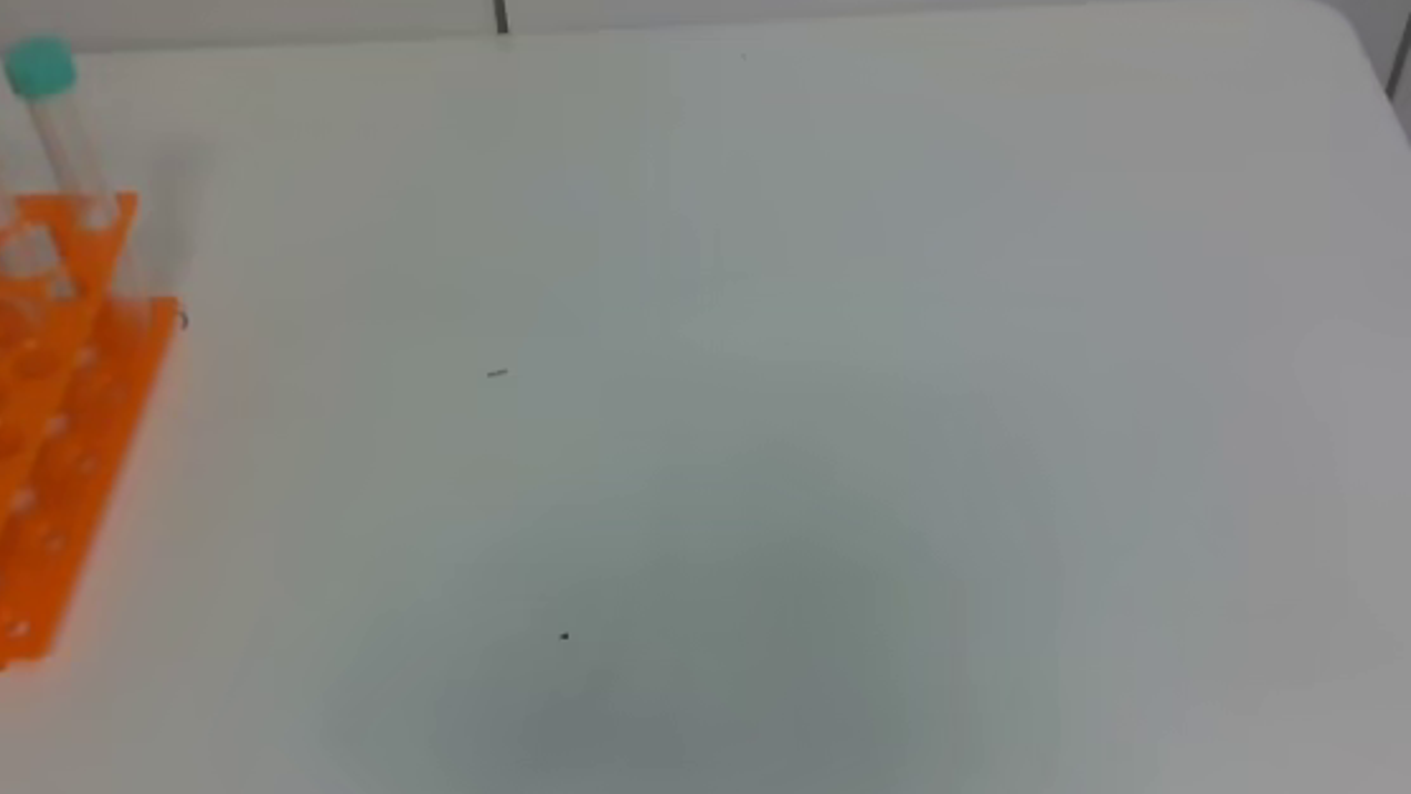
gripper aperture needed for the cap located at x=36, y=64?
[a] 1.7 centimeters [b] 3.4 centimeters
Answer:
a
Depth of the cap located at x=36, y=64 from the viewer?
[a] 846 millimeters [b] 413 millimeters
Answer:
b
